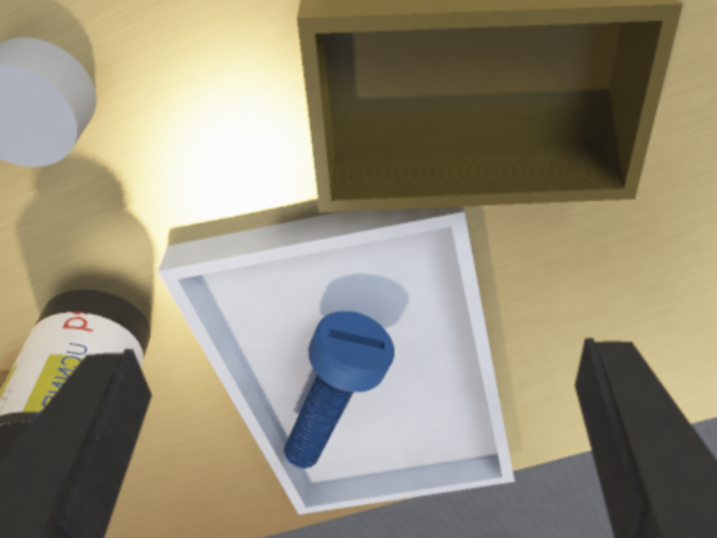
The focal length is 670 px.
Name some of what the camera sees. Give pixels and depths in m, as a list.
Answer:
- tray (482, 86): 0.242 m
- cylinder (25, 102): 0.227 m
- bolt (343, 364): 0.291 m

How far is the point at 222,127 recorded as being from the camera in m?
0.258

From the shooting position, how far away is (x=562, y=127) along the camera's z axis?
253 millimetres

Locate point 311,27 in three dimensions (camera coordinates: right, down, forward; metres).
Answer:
(-0.014, -0.072, 0.195)

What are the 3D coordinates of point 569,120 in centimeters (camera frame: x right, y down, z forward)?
(8.1, -5.7, 25.1)

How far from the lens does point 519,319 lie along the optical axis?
328mm

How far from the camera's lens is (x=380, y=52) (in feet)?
0.767

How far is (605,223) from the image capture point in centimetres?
28.8

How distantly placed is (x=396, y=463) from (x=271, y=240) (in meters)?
0.185

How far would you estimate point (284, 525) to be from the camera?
1.487 ft

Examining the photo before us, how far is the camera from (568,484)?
1781 millimetres

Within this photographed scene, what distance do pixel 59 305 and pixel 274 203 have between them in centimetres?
11.0

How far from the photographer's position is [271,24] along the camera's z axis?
0.756 ft

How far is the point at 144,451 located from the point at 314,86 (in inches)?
10.68

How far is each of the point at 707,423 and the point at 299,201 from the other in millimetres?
1641
